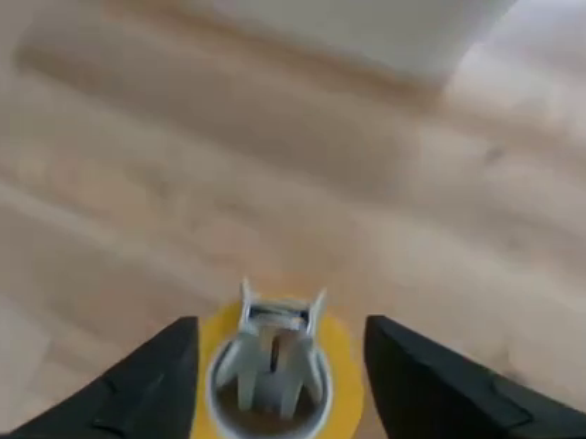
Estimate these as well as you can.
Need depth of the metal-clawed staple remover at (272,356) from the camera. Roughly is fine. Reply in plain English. 0.15 meters or so.
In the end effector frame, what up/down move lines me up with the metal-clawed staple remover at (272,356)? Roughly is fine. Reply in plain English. 0.03 meters down relative to the gripper axis.
